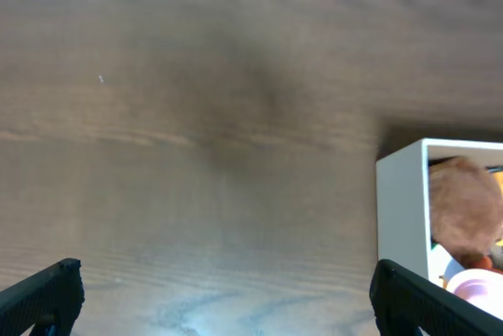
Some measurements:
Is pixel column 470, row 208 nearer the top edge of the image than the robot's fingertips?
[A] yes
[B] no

[A] yes

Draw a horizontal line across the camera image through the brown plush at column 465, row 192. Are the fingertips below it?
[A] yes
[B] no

[A] yes

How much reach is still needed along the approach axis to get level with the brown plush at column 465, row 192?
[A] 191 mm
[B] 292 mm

[A] 191 mm

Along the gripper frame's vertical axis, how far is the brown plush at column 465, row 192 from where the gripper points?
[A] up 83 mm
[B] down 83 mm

[B] down 83 mm

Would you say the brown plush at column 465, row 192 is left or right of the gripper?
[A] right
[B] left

[A] right

